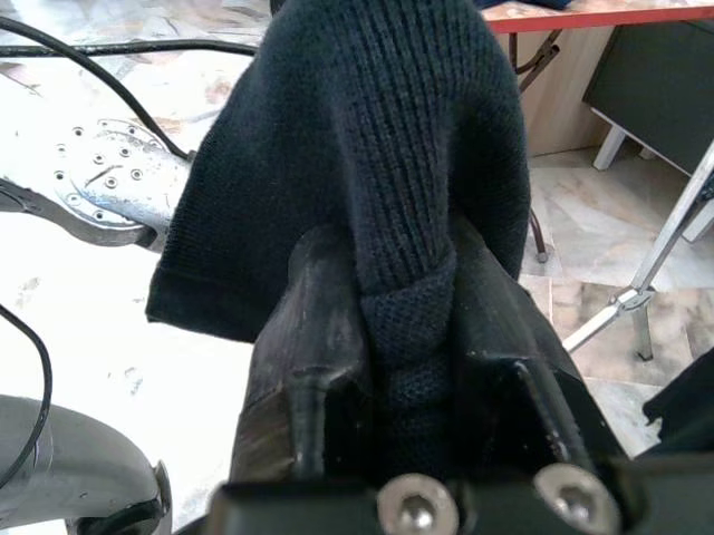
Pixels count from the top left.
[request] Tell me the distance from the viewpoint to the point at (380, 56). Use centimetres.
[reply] 6.0 centimetres
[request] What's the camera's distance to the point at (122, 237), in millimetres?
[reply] 238 millimetres
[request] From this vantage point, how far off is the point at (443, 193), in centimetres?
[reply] 6.4 centimetres
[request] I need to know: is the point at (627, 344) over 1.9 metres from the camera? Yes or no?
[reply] no
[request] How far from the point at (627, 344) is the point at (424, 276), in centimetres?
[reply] 118.4 centimetres
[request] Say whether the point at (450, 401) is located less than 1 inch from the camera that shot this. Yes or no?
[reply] no
